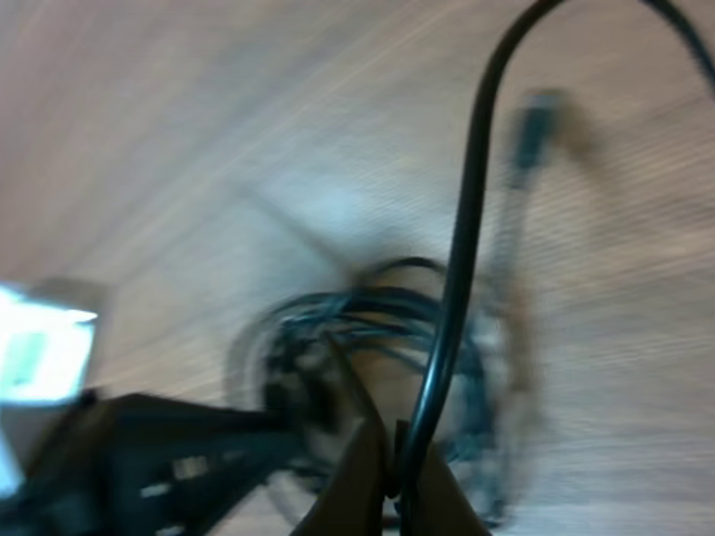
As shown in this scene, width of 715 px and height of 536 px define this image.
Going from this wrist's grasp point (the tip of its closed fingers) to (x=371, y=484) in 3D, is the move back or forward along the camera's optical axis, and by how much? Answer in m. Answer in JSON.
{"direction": "back", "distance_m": 0.027}

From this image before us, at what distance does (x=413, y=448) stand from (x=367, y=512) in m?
0.020

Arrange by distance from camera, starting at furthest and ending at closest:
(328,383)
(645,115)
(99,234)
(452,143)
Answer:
1. (99,234)
2. (328,383)
3. (452,143)
4. (645,115)

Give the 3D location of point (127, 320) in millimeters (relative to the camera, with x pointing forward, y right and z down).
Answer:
(387, -177, 41)

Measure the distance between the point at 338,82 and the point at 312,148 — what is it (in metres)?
0.037

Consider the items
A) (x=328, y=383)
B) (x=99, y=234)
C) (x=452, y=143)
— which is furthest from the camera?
(x=99, y=234)

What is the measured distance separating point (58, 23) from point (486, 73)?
0.400 m

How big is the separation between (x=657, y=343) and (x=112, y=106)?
1.291 ft

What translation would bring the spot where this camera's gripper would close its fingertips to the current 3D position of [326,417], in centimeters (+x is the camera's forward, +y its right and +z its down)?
(15.9, -2.3, 4.4)

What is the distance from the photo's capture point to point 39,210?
468mm

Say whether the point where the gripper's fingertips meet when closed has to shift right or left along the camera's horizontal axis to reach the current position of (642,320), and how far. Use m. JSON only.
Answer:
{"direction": "right", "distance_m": 0.099}

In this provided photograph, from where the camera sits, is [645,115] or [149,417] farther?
[149,417]

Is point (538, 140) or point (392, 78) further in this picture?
point (392, 78)

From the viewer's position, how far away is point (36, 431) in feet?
0.644

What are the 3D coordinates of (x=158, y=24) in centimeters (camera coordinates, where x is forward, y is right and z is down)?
(33.8, -13.5, -16.6)

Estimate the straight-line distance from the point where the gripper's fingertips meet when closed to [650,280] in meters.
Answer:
0.128

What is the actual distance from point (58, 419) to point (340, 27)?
0.223 m

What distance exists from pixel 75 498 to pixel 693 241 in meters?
0.231

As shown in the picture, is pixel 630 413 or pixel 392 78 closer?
pixel 630 413

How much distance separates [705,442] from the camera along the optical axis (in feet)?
0.528

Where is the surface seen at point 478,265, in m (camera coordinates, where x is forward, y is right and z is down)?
(0.209, 0.054, -0.001)

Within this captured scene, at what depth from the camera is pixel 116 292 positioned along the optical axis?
1.292 feet

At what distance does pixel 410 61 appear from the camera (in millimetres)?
222

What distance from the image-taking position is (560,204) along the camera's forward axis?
186 millimetres

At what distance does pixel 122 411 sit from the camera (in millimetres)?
217

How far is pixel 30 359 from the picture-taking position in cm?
17.6

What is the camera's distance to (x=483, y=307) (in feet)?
0.685
